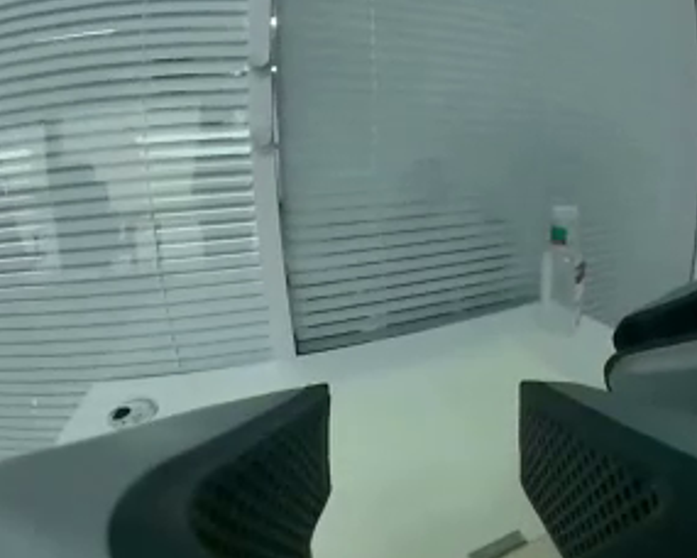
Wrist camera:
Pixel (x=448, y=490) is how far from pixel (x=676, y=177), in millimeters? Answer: It's about 945 mm.
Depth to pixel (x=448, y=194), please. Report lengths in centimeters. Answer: That's 58.4 cm.
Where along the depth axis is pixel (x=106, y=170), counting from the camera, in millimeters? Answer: Close to 478 mm.
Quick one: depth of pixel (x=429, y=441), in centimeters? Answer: 38.3 cm.
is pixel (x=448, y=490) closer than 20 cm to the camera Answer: No.
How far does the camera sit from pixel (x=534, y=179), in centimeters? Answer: Somewhere near 60.7 cm.
